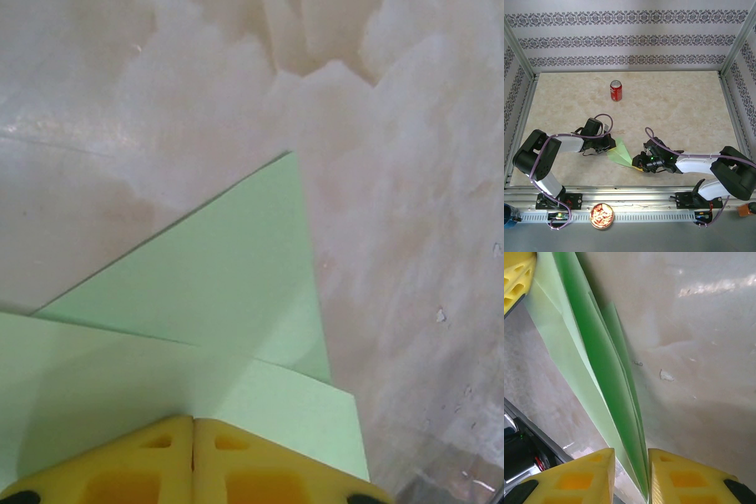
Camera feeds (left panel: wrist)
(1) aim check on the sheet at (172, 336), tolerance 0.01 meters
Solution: no
